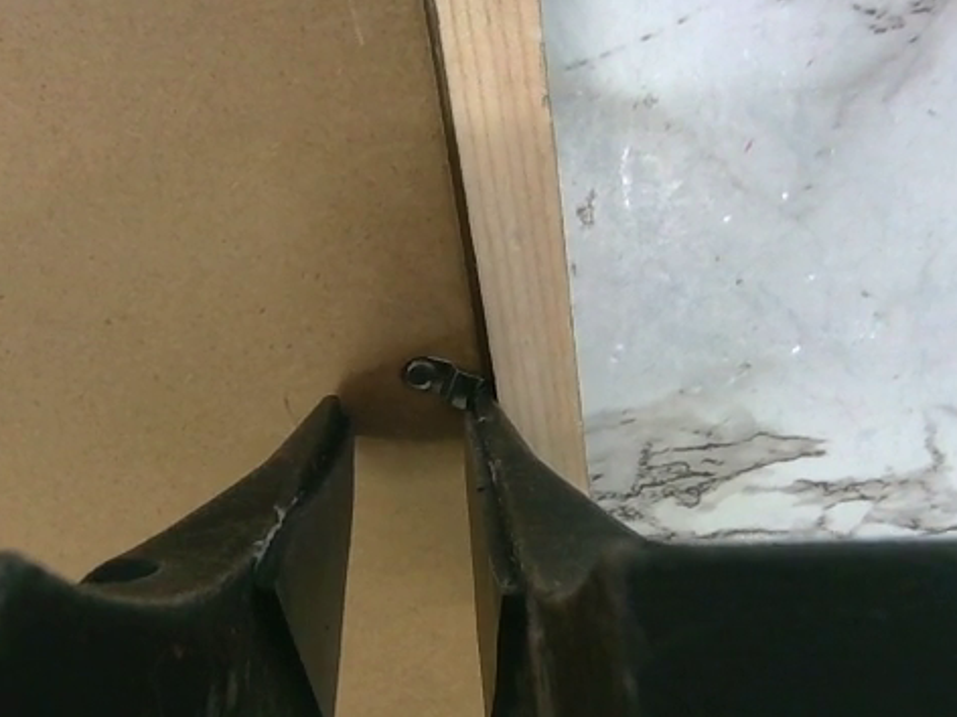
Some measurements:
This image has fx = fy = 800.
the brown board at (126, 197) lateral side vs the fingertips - Left.
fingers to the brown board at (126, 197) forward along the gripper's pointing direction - 2.2cm.
